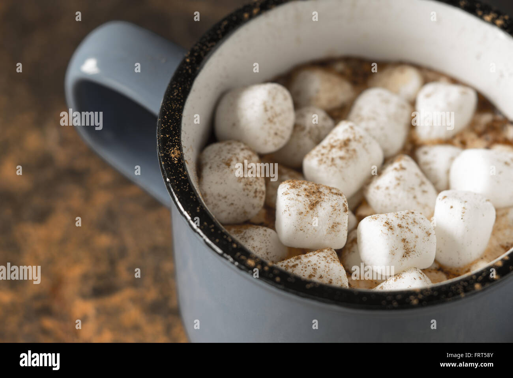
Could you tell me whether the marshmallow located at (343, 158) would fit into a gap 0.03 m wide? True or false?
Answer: True
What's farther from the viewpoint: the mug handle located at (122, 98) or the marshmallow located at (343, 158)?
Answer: The mug handle
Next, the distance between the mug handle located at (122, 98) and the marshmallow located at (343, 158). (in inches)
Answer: About 2.3 in
